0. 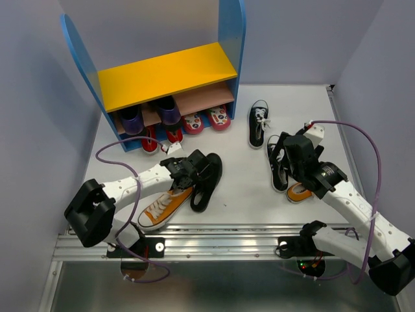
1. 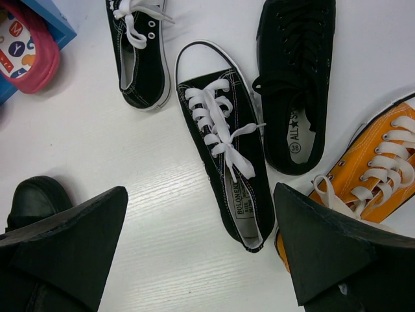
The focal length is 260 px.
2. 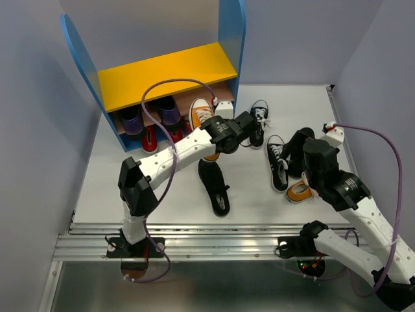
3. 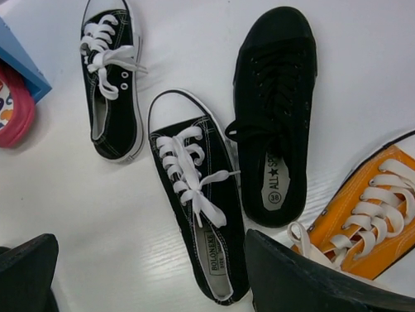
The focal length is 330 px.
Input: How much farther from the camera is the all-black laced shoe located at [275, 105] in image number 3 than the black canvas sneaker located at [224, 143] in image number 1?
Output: 5.7 centimetres.
